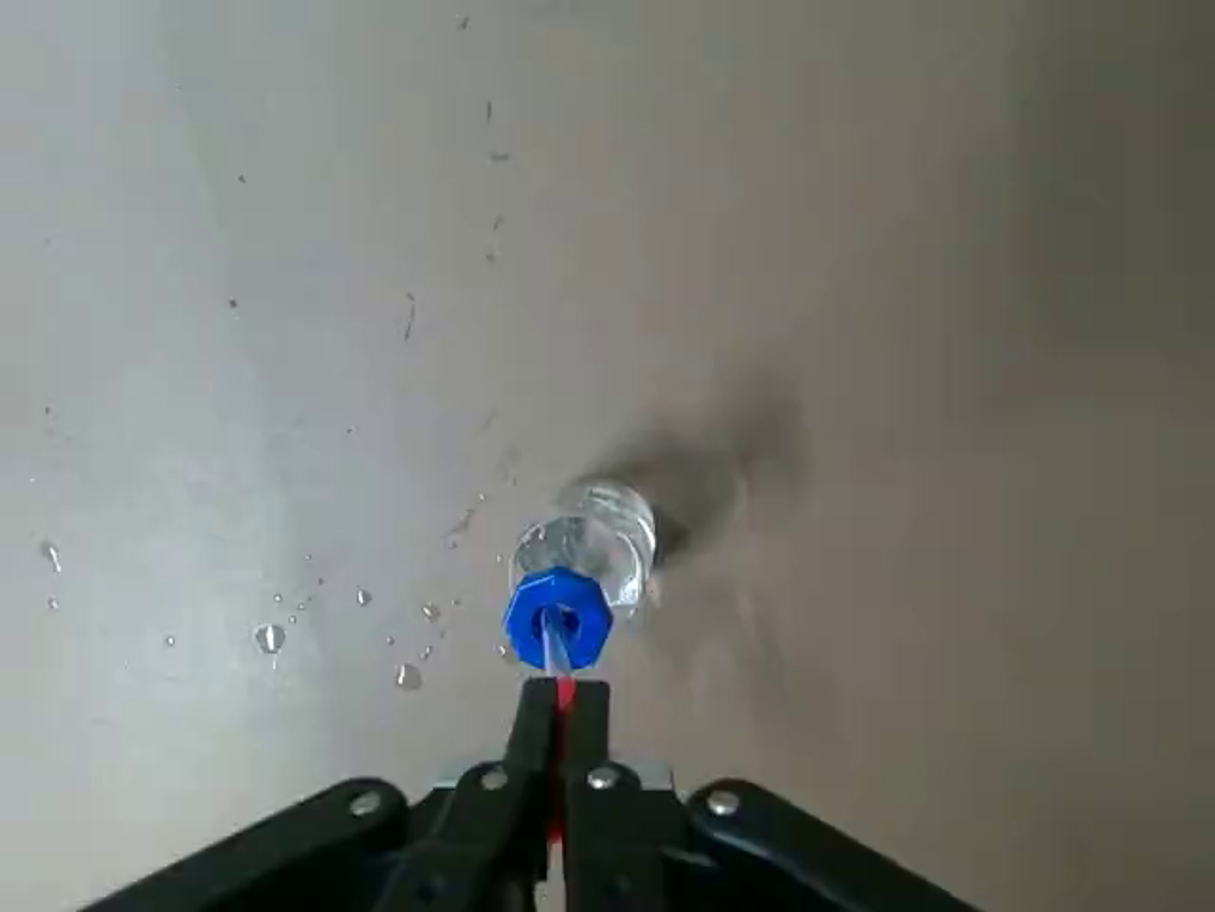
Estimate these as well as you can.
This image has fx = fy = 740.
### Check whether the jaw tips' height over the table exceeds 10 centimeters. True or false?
True.

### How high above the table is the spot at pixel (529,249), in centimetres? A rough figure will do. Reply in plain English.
Its height is 0 centimeters.

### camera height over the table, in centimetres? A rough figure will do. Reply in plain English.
It's 33 centimeters up.

